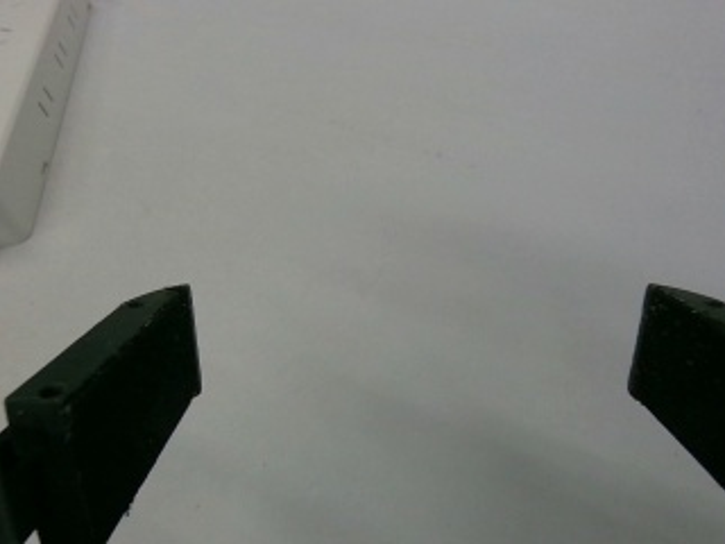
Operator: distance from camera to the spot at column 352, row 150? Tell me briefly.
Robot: Approximately 207 mm.
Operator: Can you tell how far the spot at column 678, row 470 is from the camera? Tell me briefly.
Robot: Maybe 121 mm.
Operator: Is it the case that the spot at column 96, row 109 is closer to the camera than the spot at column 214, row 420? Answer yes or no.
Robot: No.
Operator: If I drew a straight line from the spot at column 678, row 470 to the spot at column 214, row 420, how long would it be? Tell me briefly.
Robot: Roughly 121 mm in a straight line.
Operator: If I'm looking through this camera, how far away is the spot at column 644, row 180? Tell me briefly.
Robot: 186 mm.
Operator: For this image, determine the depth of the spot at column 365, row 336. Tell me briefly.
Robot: Its depth is about 151 mm.
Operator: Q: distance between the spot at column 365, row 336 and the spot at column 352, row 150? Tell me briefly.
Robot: Approximately 90 mm.
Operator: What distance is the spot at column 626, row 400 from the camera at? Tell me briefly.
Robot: About 133 mm from the camera.
